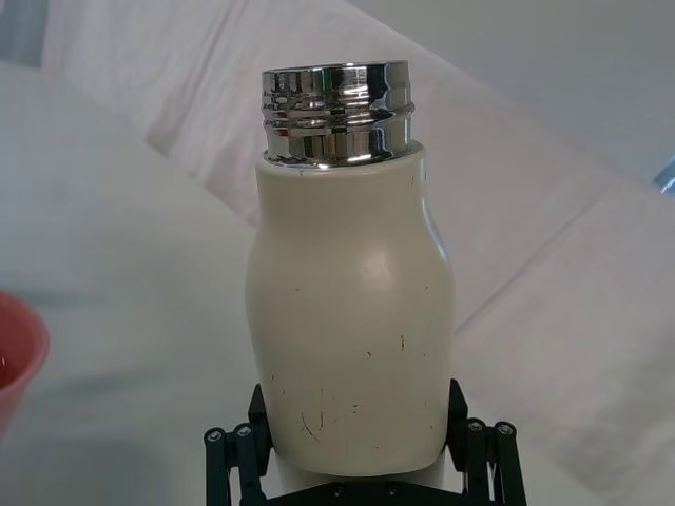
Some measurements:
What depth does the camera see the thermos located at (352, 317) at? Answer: 11.4 centimetres
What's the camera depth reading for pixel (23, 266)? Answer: 30.4 centimetres
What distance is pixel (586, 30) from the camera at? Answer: 56.7 centimetres
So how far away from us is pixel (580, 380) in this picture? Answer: 50.2 centimetres
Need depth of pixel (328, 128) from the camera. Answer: 10.2 centimetres
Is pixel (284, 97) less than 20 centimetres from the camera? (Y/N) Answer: Y
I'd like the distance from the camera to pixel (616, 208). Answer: 45.6 centimetres
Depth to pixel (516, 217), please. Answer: 49.4 centimetres
